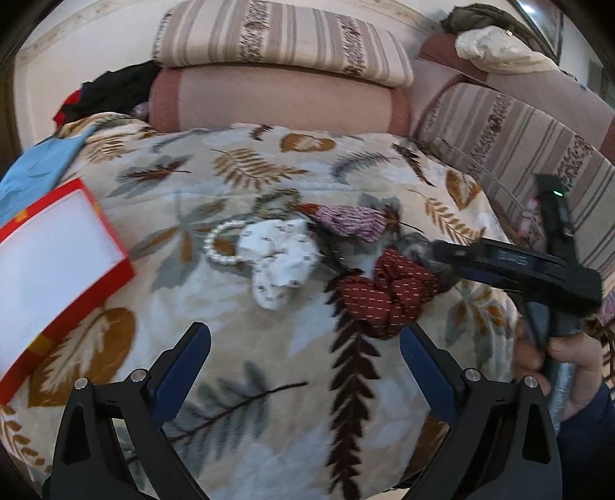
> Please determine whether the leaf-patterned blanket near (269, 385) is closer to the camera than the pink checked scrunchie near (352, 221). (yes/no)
Yes
